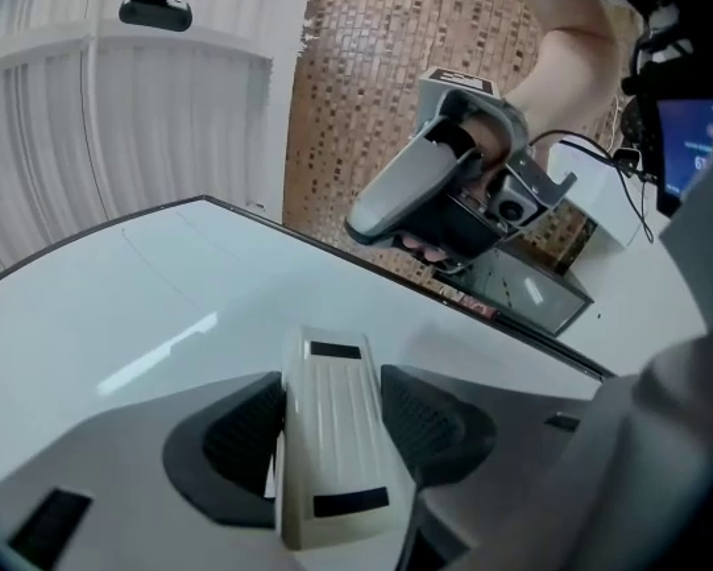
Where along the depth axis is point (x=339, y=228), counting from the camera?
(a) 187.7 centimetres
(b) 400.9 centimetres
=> a
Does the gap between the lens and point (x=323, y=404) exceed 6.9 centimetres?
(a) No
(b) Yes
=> b
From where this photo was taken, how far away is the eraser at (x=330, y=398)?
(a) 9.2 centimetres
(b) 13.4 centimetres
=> a
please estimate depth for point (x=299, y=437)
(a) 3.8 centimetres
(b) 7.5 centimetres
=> b
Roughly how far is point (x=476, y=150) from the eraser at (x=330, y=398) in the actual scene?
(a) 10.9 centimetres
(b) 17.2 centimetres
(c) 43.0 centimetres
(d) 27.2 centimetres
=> b
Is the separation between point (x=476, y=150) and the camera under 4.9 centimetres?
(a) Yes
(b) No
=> b
